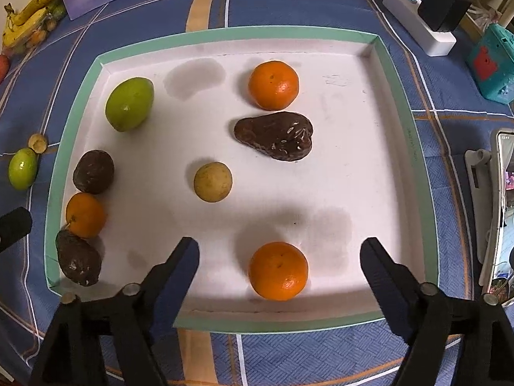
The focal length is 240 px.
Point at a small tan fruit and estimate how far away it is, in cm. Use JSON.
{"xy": [213, 182], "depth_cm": 14.8}
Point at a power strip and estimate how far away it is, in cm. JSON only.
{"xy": [420, 20], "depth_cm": 21.4}
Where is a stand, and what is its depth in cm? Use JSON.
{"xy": [480, 184], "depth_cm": 17.2}
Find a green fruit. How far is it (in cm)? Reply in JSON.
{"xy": [129, 103], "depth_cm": 15.7}
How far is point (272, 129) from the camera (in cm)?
15.5
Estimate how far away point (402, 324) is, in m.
0.062
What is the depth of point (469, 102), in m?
0.204
